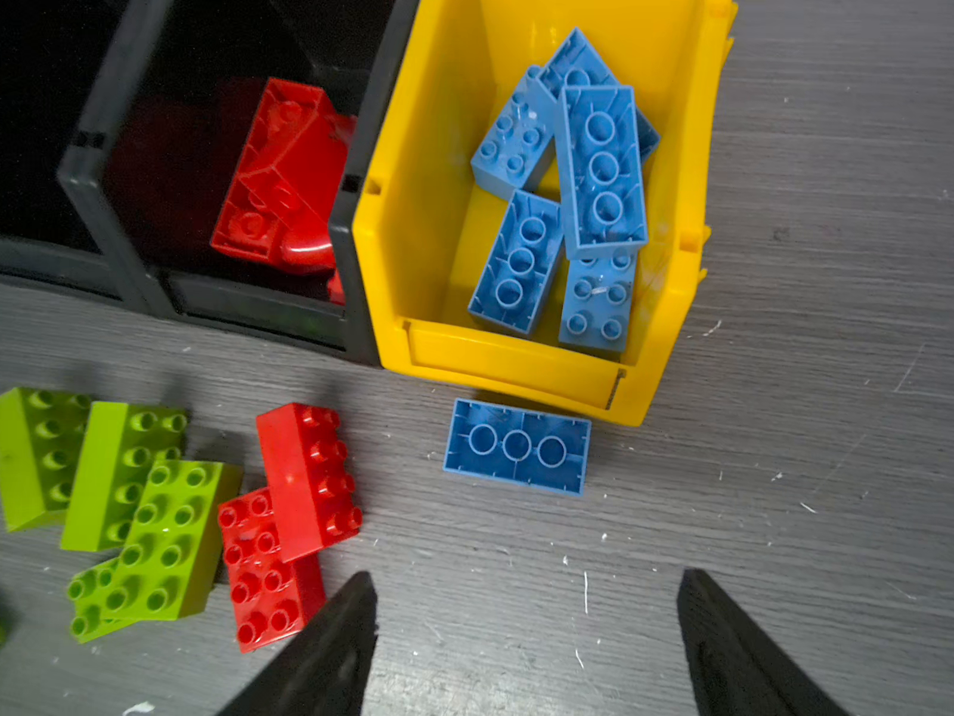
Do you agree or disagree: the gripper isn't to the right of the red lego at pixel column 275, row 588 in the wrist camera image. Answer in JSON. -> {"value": "disagree"}
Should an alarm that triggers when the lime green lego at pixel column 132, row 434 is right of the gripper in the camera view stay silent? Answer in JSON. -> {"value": "yes"}
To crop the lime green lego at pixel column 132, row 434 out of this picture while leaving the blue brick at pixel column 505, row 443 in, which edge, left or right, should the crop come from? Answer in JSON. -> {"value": "left"}
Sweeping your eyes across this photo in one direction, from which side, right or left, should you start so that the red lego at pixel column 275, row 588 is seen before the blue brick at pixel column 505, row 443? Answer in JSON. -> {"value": "left"}
